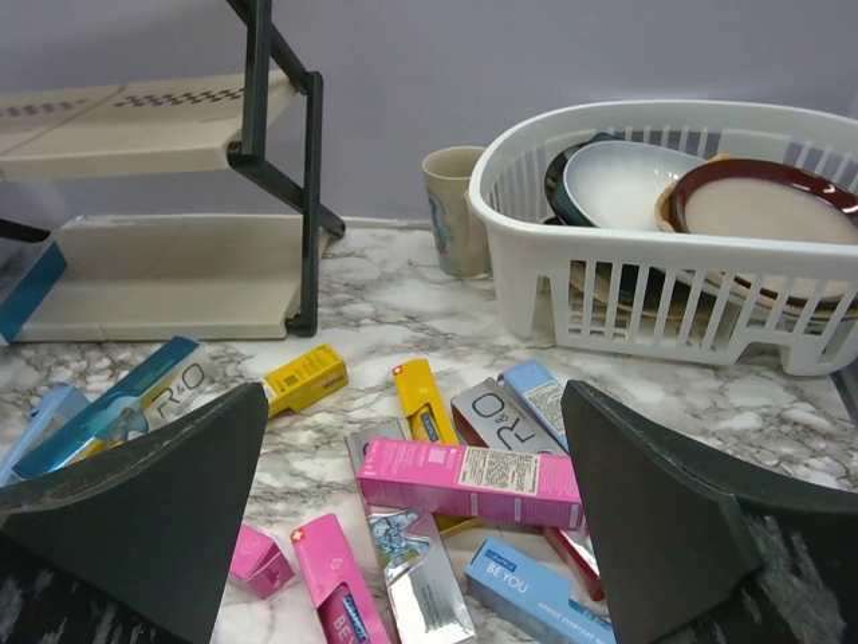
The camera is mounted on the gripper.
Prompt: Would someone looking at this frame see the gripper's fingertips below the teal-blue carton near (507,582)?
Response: no

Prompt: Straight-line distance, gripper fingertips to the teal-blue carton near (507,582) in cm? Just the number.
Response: 25.4

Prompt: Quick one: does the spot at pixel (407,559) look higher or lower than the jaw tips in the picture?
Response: lower

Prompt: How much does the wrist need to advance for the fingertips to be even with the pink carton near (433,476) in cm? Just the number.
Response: 7.6

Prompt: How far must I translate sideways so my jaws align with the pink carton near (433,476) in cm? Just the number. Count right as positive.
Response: 0.7

